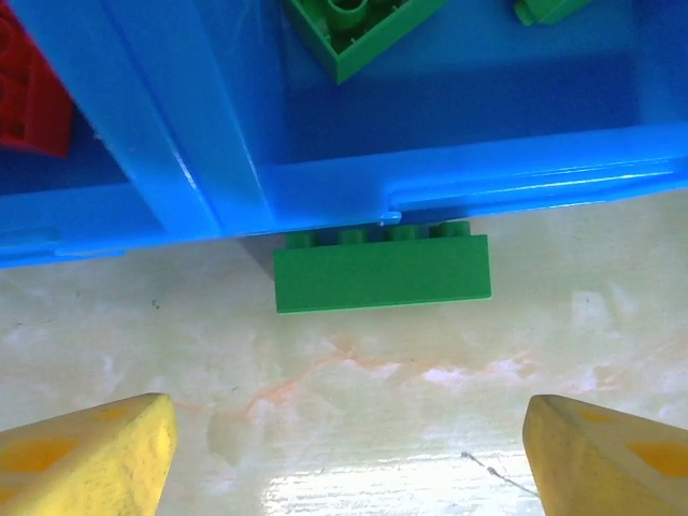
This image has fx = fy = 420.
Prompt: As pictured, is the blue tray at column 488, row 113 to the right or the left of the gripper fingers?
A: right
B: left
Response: A

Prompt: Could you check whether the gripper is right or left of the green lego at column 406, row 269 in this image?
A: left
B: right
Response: A

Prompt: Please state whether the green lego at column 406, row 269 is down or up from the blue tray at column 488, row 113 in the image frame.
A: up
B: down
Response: B

